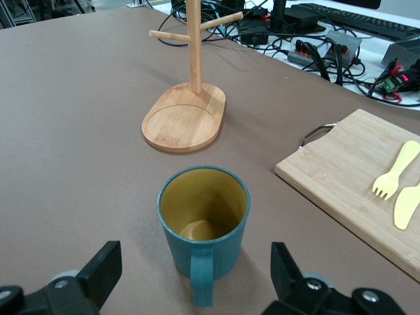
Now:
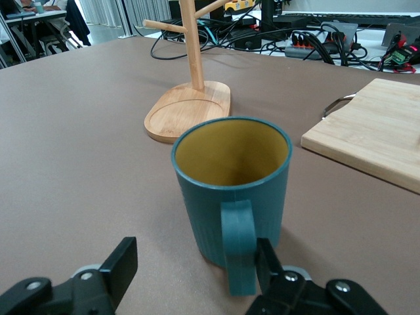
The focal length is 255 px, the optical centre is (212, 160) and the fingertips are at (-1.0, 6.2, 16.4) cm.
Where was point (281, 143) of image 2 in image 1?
[243, 197]
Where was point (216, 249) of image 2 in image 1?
[187, 268]
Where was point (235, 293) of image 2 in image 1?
[197, 305]
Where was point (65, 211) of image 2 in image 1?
[63, 207]
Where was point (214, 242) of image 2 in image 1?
[183, 264]
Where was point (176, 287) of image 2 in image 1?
[152, 287]
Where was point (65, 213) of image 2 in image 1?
[63, 209]
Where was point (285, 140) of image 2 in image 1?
[246, 196]
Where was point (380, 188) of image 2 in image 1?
[329, 225]
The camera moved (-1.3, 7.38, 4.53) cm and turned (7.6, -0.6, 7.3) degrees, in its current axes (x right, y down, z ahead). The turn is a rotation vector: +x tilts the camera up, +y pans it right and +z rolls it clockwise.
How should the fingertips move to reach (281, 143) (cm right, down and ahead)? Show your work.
Same point in image 1: (243, 197)
Lens distortion: small
With the camera's turn undone = (243, 197) rotated by (-7.6, 0.6, -7.3) degrees = (253, 228)
Disparity in y = 228 − 143 = 85 px
Pixels from centre = 228 − 160 = 68 px
Depth = (focal length × move down − pixels from centre × move ahead) ÷ disparity = (255 × 7.38 − 68 × 4.53) ÷ 85 = (1881.9 − 308.04) ÷ 85 = 1573.86 ÷ 85 = 18.5 cm
Right of the camera = (x − centre x) × depth ÷ focal length = (281 − 212) × 18.5 ÷ 255 = 5.0 cm
Down from the camera = (y − centre y) × depth ÷ focal length = (143 − 160) × 18.5 ÷ 255 = -1.2 cm
From the fingertips = (right, down, depth) − fingertips = (5.0, -1.2, 18.5) − (-1.0, 6.2, 16.4) = (6.0, -7.4, 2.1) cm
Between the fingers? no
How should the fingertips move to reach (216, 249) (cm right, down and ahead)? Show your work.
Same point in image 1: (187, 268)
Lens distortion: small
With the camera's turn undone = (187, 268) rotated by (-7.6, 0.6, -7.3) degrees = (205, 313)
Disparity in y = 313 − 249 = 64 px
Pixels from centre = 313 − 160 = 153 px
Depth = (focal length × move down − pixels from centre × move ahead) ÷ disparity = (255 × 7.38 − 153 × 4.53) ÷ 64 = (1881.9 − 693.09) ÷ 64 = 1188.81 ÷ 64 = 18.6 cm
Right of the camera = (x − centre x) × depth ÷ focal length = (216 − 212) × 18.6 ÷ 255 = 0.3 cm
Down from the camera = (y − centre y) × depth ÷ focal length = (249 − 160) × 18.6 ÷ 255 = 6.5 cm
From the fingertips = (right, down, depth) − fingertips = (0.3, 6.5, 18.6) − (-1.0, 6.2, 16.4) = (1.3, 0.3, 2.2) cm
Between the fingers? no
